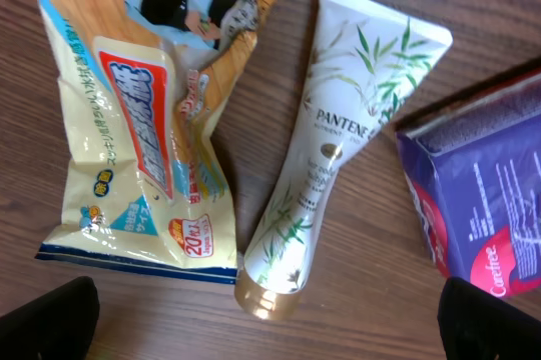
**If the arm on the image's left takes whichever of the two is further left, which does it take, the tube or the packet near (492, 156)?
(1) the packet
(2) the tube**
(2)

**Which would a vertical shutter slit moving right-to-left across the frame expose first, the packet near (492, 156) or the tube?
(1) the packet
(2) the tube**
(1)

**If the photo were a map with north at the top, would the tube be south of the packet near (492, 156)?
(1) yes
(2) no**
(2)

